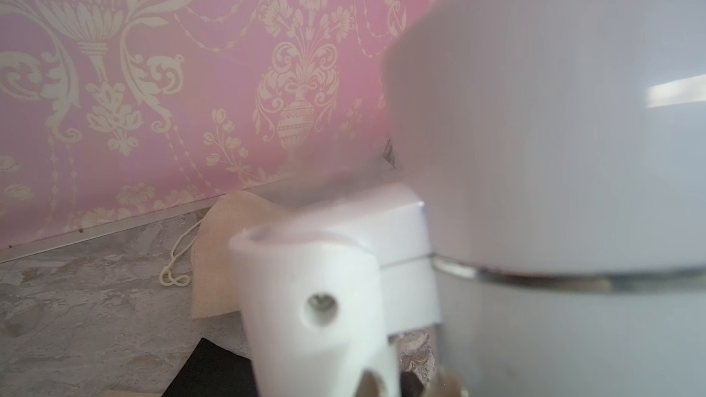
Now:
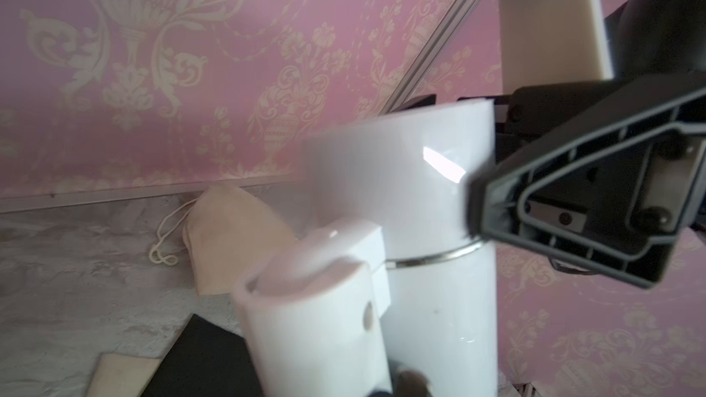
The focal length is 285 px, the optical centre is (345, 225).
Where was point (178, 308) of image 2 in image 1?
[187, 332]
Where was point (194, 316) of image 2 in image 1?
[202, 341]
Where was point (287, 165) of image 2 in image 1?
[315, 160]
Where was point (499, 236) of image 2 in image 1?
moved
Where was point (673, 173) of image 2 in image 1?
out of view
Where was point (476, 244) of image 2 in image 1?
moved
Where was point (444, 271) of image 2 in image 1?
moved
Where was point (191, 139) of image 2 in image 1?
[197, 151]
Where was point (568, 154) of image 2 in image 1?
moved
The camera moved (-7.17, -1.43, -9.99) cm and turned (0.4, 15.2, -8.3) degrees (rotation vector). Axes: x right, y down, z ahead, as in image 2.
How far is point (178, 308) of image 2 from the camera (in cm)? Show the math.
Match in image 1: (187, 332)
Lens distortion: small
With the camera's turn undone = (187, 332) rotated by (-0.4, -15.2, 8.3) degrees = (48, 323)
Disparity in x = 48 - 178 = -130 px
Pixels from centre = 48 - 345 = -297 px
Depth = (focal length · move right - pixels from centre · move ahead) / disparity = (285 · (-7.17) - (-297) · (-9.99)) / (-130) = (-2043.45 - 2967.03) / (-130) = -5010.48 / (-130) = 38.5 cm
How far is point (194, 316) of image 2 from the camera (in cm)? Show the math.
Match in image 1: (202, 341)
Lens distortion: small, but non-square pixels can throw off triangulation
Depth ≈ 38.7 cm
